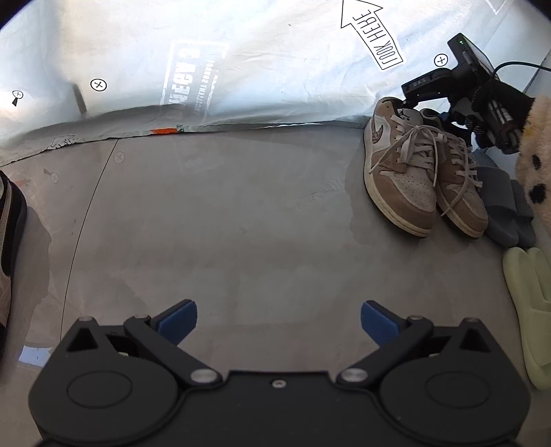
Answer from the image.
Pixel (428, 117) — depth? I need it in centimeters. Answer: 32.4cm
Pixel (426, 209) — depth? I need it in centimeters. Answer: 27.4cm
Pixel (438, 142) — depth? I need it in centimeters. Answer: 29.7cm
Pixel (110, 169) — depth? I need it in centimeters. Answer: 27.8cm
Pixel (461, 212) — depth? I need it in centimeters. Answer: 29.7cm
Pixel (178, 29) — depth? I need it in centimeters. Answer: 23.4cm
